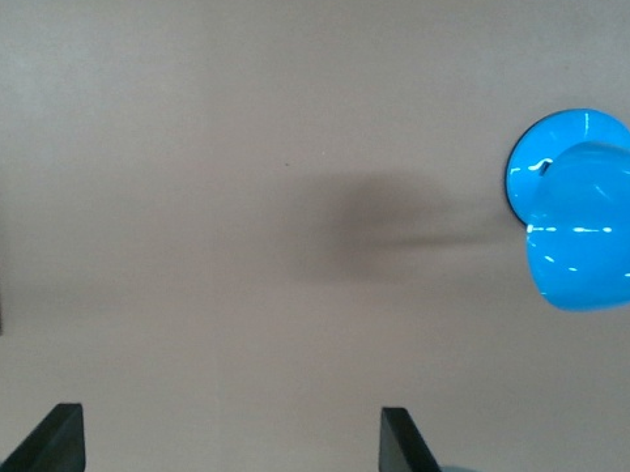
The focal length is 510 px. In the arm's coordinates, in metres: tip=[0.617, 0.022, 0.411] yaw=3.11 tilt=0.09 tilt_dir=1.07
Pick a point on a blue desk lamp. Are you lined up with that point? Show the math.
Blue desk lamp: pixel (601, 211)
Where the gripper would land: (272, 213)
Gap right in the picture ≈ 0.219 m
Gap up in the picture ≈ 0.039 m
Picture right, in the arm's axes = (cos(yaw), sin(yaw)) = (cos(3.11), sin(3.11)) = (-1.000, 0.032)
Picture up, in the arm's axes = (-sin(yaw), cos(yaw)) = (-0.032, -1.000)
Move = gap right × picture right + gap up × picture up = 0.219 × (-1.000, 0.032) + 0.039 × (-0.032, -1.000) = (-0.220, -0.032) m
Target = tip + move = (0.617, 0.022) + (-0.220, -0.032) = (0.397, -0.010) m
Distance to move = √((-0.220)² + (-0.032)²) = 0.222 m
Lined up (within 0.02 m)? 0.222 ≥ 0.02, so no
